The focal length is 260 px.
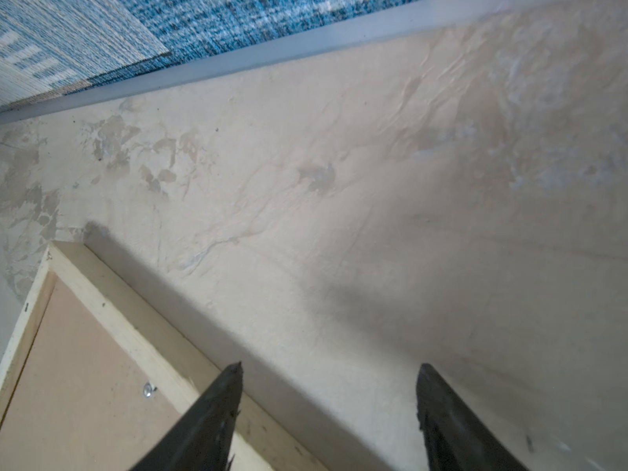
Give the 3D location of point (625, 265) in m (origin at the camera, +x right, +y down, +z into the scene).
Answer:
(0.106, 0.010, 0.084)

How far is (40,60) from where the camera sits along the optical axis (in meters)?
0.278

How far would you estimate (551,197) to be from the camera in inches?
3.75

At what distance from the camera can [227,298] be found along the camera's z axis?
155mm

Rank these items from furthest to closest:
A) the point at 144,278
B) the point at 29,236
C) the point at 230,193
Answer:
1. the point at 29,236
2. the point at 144,278
3. the point at 230,193

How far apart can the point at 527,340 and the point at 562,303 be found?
0.017m

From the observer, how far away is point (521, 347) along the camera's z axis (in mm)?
93

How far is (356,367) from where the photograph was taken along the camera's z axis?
11.8 cm

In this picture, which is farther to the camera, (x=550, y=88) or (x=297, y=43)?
(x=297, y=43)

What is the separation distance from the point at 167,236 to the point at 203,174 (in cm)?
4.7

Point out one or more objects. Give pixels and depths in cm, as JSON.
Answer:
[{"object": "strip", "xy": [119, 311], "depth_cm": 16.4}]

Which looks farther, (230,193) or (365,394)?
(230,193)

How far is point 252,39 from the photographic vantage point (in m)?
0.204

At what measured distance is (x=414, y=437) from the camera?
104 mm

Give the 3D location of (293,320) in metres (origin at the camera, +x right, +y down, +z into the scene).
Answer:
(-0.010, 0.040, 0.135)

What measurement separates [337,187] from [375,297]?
54mm

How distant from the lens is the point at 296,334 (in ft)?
0.436

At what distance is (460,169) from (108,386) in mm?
246
